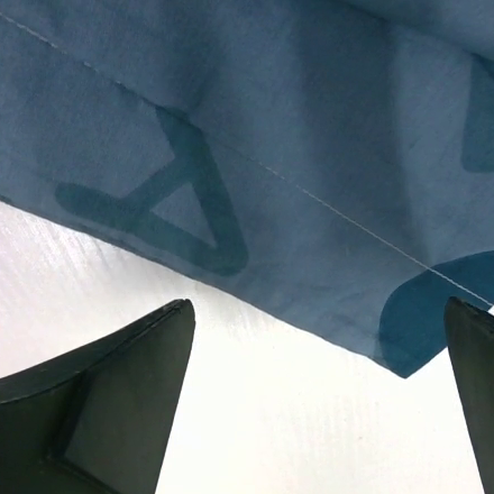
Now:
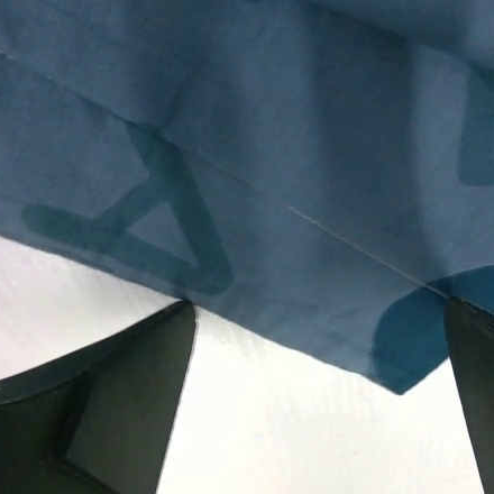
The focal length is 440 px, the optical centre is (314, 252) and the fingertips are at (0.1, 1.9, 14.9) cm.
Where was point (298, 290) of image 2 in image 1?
[309, 271]
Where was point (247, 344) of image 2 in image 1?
[259, 323]
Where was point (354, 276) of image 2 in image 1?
[363, 259]
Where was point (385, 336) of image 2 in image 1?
[392, 318]
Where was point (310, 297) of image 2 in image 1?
[321, 279]
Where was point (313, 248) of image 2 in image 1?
[325, 230]
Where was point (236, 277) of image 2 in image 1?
[251, 258]
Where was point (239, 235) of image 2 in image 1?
[255, 217]
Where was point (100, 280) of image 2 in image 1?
[123, 259]
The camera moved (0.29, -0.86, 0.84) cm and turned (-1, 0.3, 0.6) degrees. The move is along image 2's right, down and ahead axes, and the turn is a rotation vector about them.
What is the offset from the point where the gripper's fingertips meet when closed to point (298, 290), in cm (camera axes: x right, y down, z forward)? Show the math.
In image 1: (309, 271)
Lens distortion: small
With the camera's turn undone = (309, 271) rotated by (1, -0.3, -0.6) degrees = (307, 263)
Disparity in y = 263 - 290 = -27 px
Pixels from centre = 263 - 252 = 11 px
Depth = (focal length × move down - pixels from centre × move ahead) / disparity = (440 × (-0.86) - 11 × 0.84) / (-27) = (-378.4 - 9.24) / (-27) = -387.64 / (-27) = 14.4 cm
Right of the camera = (x - centre x) × depth / focal length = (298 - 314) × 14.4 / 440 = -0.5 cm
Down from the camera = (y - centre y) × depth / focal length = (290 - 252) × 14.4 / 440 = 1.2 cm
From the fingertips = (right, down, depth) - fingertips = (-0.5, 1.2, 14.4) - (0.1, 1.9, 14.9) = (-0.6, -0.7, -0.5) cm
Between the fingers? yes
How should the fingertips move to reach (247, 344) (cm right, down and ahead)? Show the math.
In image 1: (259, 323)
Lens distortion: small
With the camera's turn undone = (259, 323) rotated by (1, -0.3, -0.6) degrees = (258, 316)
Disparity in y = 316 - 344 = -28 px
Pixels from centre = 316 - 252 = 64 px
Depth = (focal length × move down - pixels from centre × move ahead) / disparity = (440 × (-0.86) - 64 × 0.84) / (-28) = (-378.4 - 53.76) / (-28) = -432.16 / (-28) = 15.4 cm
Right of the camera = (x - centre x) × depth / focal length = (247 - 314) × 15.4 / 440 = -2.3 cm
Down from the camera = (y - centre y) × depth / focal length = (344 - 252) × 15.4 / 440 = 3.2 cm
From the fingertips = (right, down, depth) - fingertips = (-2.3, 3.2, 15.4) - (0.1, 1.9, 14.9) = (-2.4, 1.3, 0.5) cm
Between the fingers? maybe
